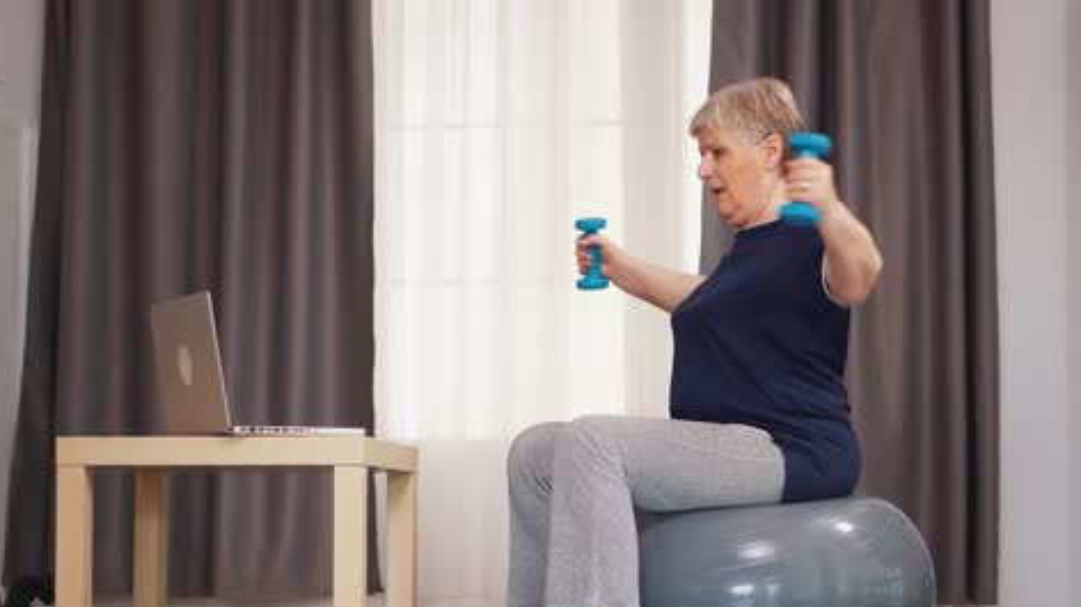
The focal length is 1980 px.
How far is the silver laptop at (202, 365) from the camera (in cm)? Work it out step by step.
Opposite edges: (164, 429), (365, 429)
Actual size: about 35.5 cm
Size in the image = 365 - 164 = 201 px
Depth = focal length * actual size / size in the image = 1980 * 35.5 / 201 = 349.7 cm
